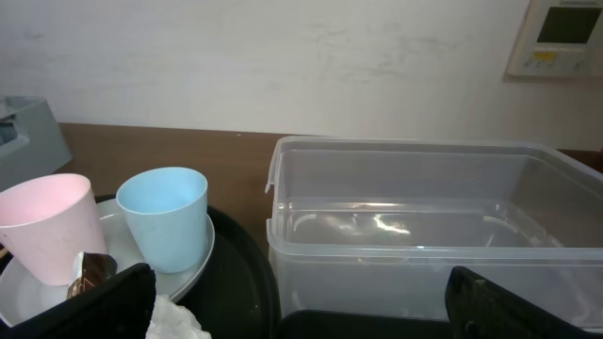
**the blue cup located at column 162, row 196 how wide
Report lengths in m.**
0.064 m

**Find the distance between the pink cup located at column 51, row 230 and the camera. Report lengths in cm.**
24.0 cm

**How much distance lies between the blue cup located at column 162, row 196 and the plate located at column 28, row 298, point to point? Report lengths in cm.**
13.5 cm

